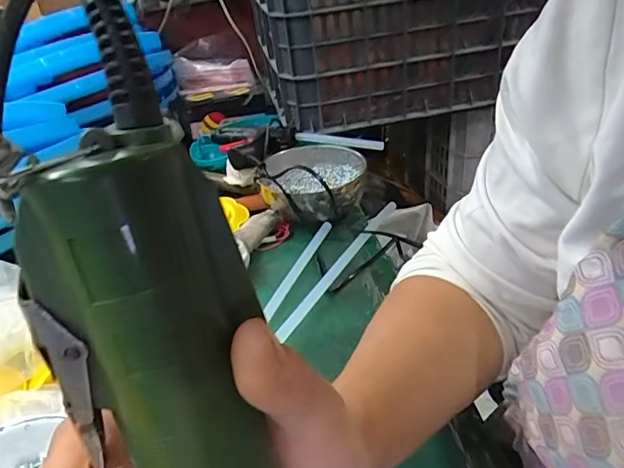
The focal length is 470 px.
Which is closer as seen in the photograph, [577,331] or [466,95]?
[577,331]

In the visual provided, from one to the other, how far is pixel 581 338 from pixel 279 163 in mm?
491

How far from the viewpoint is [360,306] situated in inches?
19.31

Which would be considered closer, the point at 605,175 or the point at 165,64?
the point at 605,175

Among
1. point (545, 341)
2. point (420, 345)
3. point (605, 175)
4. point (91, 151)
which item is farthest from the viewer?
point (420, 345)

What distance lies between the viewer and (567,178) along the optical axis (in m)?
0.234

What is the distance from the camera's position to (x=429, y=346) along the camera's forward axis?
0.277 m

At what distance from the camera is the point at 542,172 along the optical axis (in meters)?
0.244

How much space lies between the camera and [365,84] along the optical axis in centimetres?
67.9

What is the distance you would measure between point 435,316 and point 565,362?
8.8 cm

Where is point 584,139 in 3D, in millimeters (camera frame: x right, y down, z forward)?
(131, -45, 227)

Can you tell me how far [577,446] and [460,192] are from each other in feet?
2.458

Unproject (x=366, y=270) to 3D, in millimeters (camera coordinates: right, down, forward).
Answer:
(61, 41, 527)

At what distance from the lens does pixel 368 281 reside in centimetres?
52.0

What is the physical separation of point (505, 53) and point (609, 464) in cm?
60.5

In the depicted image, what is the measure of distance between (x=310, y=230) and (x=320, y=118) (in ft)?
0.653

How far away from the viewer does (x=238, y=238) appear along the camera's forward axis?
56.5cm

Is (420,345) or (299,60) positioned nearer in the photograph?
(420,345)

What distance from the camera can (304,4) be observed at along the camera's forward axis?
2.014 feet

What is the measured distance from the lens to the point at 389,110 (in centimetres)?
71.0

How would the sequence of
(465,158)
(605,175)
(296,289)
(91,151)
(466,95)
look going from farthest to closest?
(465,158)
(466,95)
(296,289)
(605,175)
(91,151)

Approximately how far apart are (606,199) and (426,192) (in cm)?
82.4

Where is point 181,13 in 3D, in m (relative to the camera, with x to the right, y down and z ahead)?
(-0.224, -0.378, 0.818)
